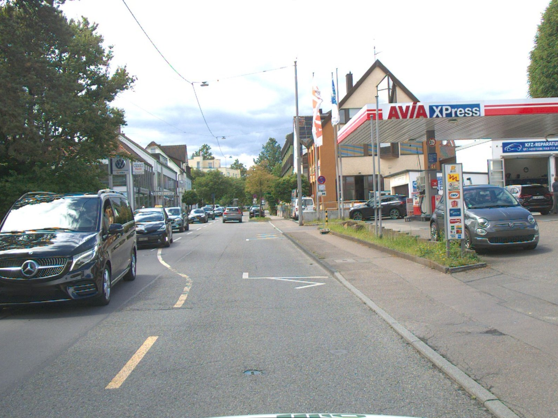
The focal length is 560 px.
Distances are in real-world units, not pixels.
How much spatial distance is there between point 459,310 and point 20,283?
645cm

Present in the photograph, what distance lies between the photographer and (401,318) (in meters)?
7.74

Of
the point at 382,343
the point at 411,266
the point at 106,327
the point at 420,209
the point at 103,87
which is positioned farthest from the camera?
the point at 103,87

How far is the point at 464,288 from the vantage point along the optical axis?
9747 mm

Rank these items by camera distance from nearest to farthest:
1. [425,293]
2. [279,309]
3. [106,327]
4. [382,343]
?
[382,343], [106,327], [279,309], [425,293]

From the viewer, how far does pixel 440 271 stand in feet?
37.9

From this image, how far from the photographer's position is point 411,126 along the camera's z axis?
933 inches

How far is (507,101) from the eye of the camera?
2185 centimetres

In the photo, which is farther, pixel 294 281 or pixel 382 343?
pixel 294 281

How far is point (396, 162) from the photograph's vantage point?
51.3m

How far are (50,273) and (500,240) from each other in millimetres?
9115

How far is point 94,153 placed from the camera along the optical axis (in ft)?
102

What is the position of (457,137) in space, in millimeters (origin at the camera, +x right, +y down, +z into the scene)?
(8893, -3405, 27798)

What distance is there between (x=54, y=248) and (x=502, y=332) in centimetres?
641

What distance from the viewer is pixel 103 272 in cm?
901

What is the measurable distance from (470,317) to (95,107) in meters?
26.7

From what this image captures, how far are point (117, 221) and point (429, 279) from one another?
19.8ft

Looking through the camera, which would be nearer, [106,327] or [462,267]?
[106,327]

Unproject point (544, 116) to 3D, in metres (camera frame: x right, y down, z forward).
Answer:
(10.64, -3.54, 22.31)

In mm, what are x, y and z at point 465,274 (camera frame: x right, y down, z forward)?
(3651, 1228, 10977)

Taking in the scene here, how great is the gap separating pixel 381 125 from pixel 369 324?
16211 millimetres

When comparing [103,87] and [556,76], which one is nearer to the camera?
[103,87]

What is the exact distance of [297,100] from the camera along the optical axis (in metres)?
39.7
